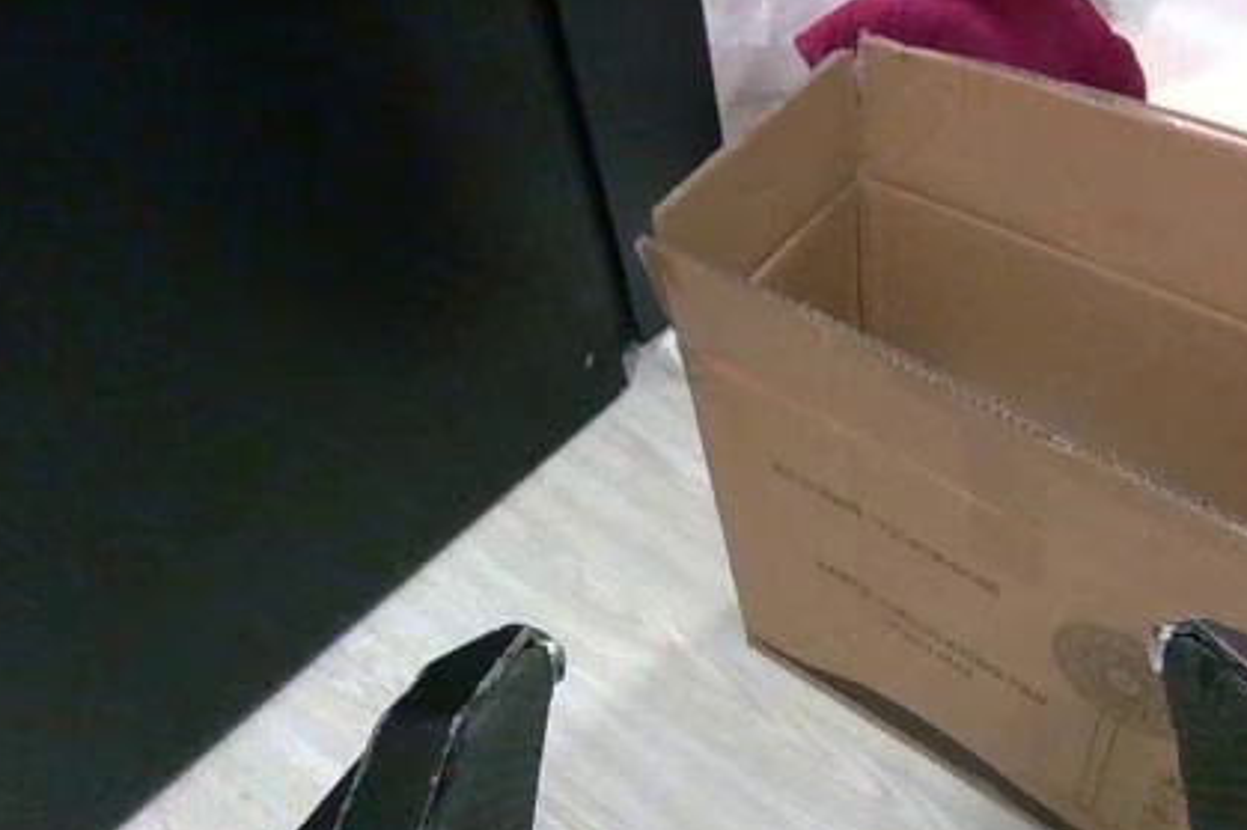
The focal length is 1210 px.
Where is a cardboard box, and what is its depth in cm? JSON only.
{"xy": [1147, 483], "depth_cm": 46.2}
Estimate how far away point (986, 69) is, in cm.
62.2
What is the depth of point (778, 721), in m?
0.84
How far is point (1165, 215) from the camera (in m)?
0.60
